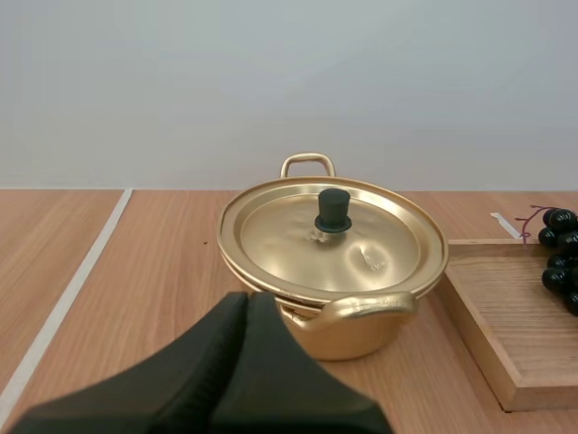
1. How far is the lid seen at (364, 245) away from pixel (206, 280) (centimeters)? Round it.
15 centimeters
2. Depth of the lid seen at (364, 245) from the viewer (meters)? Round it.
0.27 meters from the camera.
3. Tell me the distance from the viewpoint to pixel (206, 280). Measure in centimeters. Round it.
34 centimeters from the camera.
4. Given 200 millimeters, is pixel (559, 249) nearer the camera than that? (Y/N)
N
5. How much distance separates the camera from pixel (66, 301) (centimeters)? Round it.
That's 31 centimeters.
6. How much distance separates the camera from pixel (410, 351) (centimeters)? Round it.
Maybe 28 centimeters.
